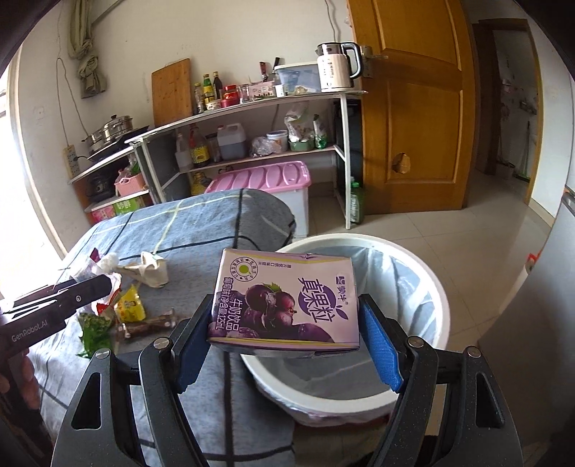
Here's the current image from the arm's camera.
Of the purple drink carton at (x=286, y=300) and the lined bin at (x=437, y=287), which lies nearer to the camera?
=> The purple drink carton is the nearer one.
What's the camera depth reading for the surface at (x=116, y=256)?
=> The depth is 27.8 cm.
Say the depth of the surface at (x=221, y=172).
=> About 127.6 cm.
depth of the surface at (x=182, y=239)
=> It's roughly 36.7 cm from the lens.
Report the depth value at the surface at (x=367, y=207).
=> It's roughly 122.6 cm from the lens.
Estimate depth: the surface at (x=357, y=200).
=> 110.9 cm, roughly.
what depth is the surface at (x=438, y=224) at
=> Maybe 109.8 cm.
